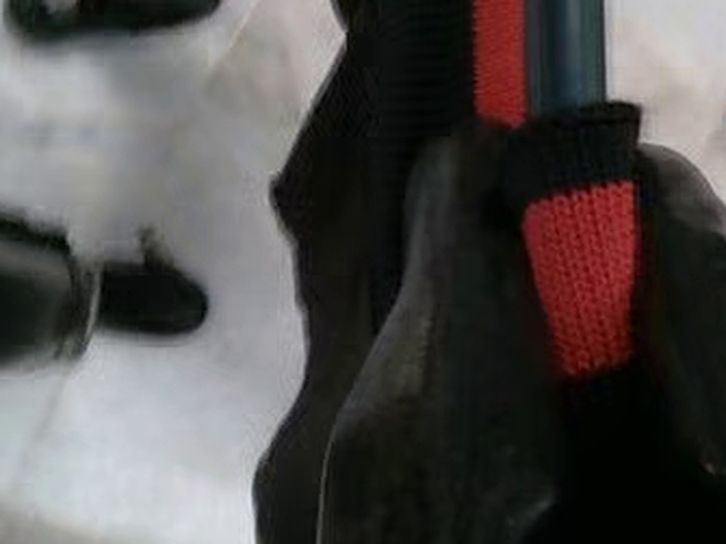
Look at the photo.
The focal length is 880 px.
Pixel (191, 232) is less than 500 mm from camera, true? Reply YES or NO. NO.
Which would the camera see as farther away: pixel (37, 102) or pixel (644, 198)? pixel (37, 102)
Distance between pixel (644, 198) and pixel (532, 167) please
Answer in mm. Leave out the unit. 10
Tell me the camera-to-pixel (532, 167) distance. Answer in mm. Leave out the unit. 69
